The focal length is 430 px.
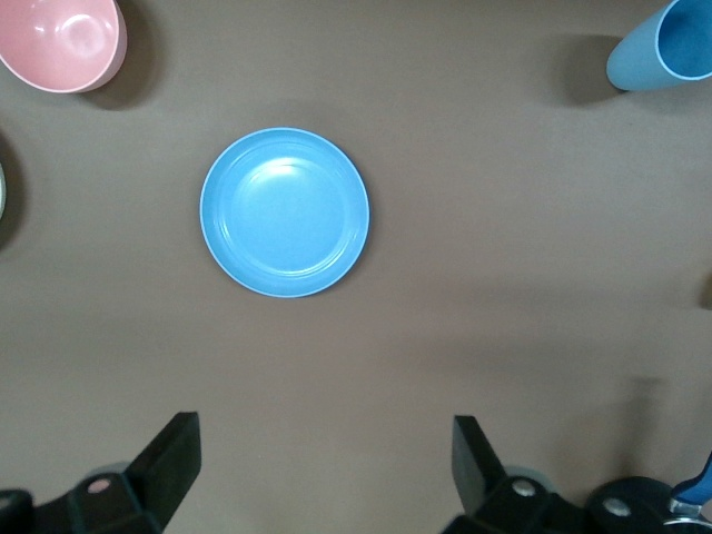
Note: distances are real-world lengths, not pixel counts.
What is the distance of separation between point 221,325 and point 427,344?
26.7 cm

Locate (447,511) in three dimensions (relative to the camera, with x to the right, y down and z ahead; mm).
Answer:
(126, 345, 607)

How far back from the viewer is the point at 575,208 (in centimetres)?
52.4

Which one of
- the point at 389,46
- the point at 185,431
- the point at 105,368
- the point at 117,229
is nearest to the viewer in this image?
the point at 185,431

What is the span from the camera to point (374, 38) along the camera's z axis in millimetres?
489

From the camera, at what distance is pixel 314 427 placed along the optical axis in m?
0.58

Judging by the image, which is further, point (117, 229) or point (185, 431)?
point (117, 229)

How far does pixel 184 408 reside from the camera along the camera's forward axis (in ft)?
1.90

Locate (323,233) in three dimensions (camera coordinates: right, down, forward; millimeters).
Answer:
(-43, -43, 526)

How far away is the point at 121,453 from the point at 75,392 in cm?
10.6

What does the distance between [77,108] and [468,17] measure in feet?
1.54

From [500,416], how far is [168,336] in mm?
453

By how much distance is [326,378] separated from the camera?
0.57m

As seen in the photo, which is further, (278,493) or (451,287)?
(278,493)

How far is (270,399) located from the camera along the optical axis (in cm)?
57.5

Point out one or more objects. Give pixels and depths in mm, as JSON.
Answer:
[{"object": "blue plate", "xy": [284, 210], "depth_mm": 522}]

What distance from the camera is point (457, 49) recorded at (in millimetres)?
491

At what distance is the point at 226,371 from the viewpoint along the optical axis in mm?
567
